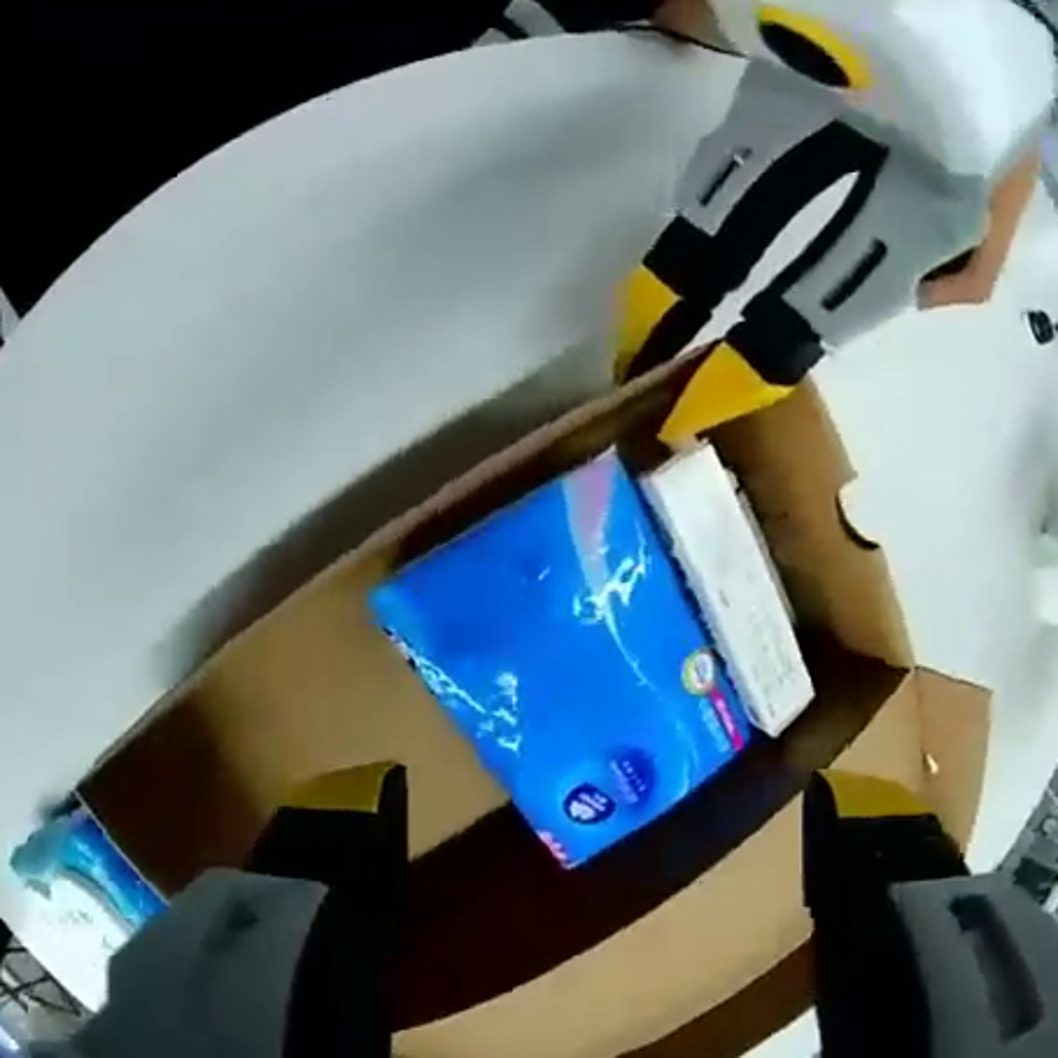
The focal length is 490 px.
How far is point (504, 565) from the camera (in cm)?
15.3
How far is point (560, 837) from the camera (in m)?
0.167
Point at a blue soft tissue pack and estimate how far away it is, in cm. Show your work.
Location: (546, 625)
Edges: (462, 733), (686, 599)
Size in pixels = sqrt((686 - 462)^2 + (733 - 599)^2) = 261 px
Actual size ≈ 9.1 cm
Depth = focal length * actual size / size in pixels = 490 * 9.1 / 261 = 17.1 cm
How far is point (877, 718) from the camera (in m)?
0.169
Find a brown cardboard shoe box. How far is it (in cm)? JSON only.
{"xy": [614, 977], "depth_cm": 14.9}
